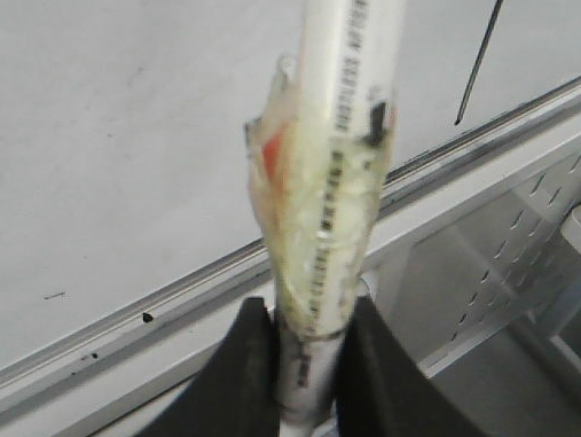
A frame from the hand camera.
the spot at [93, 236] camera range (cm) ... 16.4
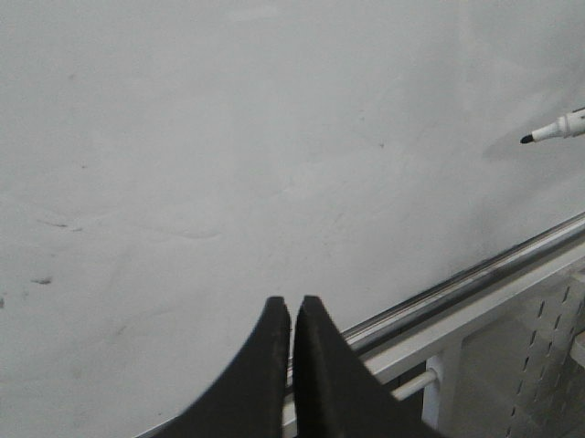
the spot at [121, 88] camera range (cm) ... 17.5
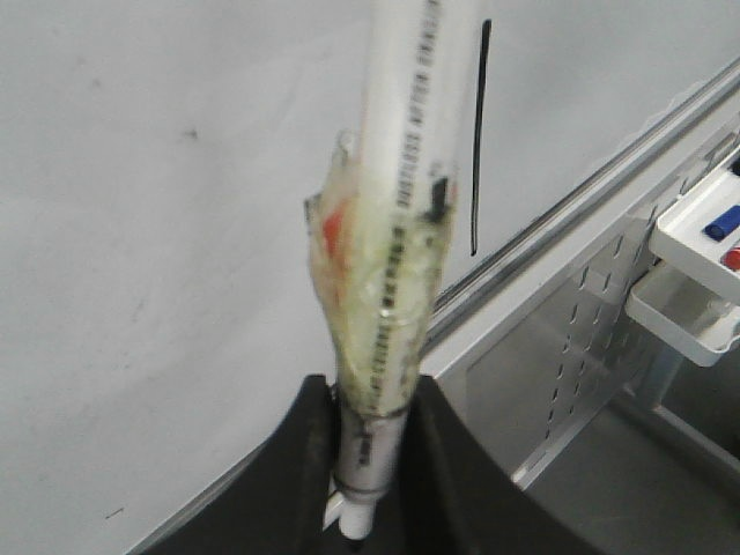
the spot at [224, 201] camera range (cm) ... 14.5
